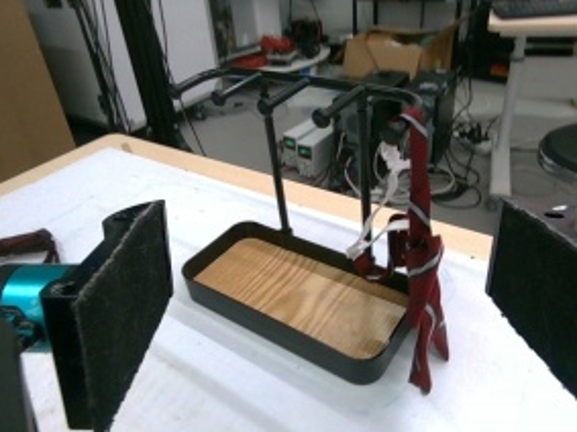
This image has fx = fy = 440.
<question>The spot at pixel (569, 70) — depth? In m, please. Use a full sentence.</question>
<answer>Measured from the camera, the spot at pixel (569, 70) is 1.561 m away.</answer>
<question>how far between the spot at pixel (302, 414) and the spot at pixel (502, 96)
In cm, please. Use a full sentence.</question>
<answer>Taking depth into account, the spot at pixel (302, 414) and the spot at pixel (502, 96) are 249.6 cm apart.</answer>
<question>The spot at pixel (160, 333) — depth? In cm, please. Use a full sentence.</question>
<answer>The camera is separated from the spot at pixel (160, 333) by 38.4 cm.</answer>
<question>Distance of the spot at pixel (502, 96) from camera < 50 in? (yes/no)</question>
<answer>no</answer>
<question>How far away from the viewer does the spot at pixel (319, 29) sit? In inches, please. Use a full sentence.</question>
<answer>The spot at pixel (319, 29) sits 120.8 in from the camera.</answer>
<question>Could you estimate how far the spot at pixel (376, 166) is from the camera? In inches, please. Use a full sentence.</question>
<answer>The range from the camera to the spot at pixel (376, 166) is 68.1 in.</answer>
